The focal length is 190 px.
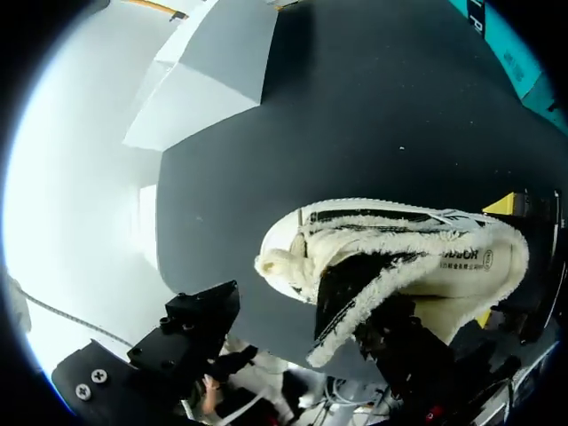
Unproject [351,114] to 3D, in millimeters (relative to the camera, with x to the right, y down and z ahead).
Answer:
(66, -110, 171)

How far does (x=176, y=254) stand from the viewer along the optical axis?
0.35 m

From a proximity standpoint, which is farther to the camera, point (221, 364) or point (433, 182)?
point (221, 364)

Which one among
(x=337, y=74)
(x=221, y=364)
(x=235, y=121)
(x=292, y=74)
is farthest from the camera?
(x=221, y=364)

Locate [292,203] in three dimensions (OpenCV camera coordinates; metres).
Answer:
(0.003, -0.016, 0.209)

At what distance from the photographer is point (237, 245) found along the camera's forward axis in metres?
0.25

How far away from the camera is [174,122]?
0.846 ft

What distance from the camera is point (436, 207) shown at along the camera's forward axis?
135 millimetres

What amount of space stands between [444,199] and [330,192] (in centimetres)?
11.8

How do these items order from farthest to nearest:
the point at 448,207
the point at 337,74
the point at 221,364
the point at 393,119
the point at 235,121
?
the point at 221,364 → the point at 235,121 → the point at 337,74 → the point at 393,119 → the point at 448,207

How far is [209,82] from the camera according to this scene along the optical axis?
0.17 meters

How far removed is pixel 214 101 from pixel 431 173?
28.0cm

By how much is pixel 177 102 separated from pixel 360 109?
0.803 ft

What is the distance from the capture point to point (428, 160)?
0.447ft

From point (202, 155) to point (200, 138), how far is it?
40 mm

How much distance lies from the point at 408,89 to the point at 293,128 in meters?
0.15

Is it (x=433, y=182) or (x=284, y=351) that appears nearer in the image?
(x=433, y=182)

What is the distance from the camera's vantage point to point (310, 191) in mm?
198

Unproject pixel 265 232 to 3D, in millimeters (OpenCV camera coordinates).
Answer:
(-29, 18, 227)

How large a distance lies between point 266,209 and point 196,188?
0.528 ft

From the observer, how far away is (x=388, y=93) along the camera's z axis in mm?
148

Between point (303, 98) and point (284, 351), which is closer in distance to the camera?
point (303, 98)

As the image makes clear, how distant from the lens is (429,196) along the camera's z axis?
139mm
